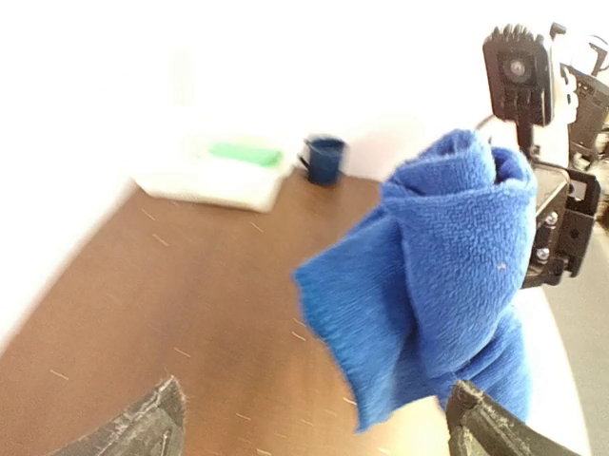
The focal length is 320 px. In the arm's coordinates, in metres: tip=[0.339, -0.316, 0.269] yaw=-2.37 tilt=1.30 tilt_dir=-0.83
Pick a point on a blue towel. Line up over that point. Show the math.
Blue towel: at (406, 299)
Where the gripper would land: below the picture
Gap right in the picture: about 0.036 m
Gap up in the picture: about 0.039 m
Picture right, in the arm's axes = (cos(yaw), sin(yaw)) = (cos(-2.37), sin(-2.37)) = (-0.717, -0.697)
Picture up, in the arm's axes = (-sin(yaw), cos(yaw)) = (0.697, -0.717)
Move = gap right * picture right + gap up * picture up = 0.036 * (-0.717, -0.697) + 0.039 * (0.697, -0.717) = (0.001, -0.053) m
Goal = tip + move = (0.339, -0.316) + (0.001, -0.053) = (0.340, -0.369) m
Distance to move = sqrt(0.001^2 + (-0.053)^2) = 0.053 m
Lined up before moving (within 0.02 m)? 0.053 >= 0.02, so no
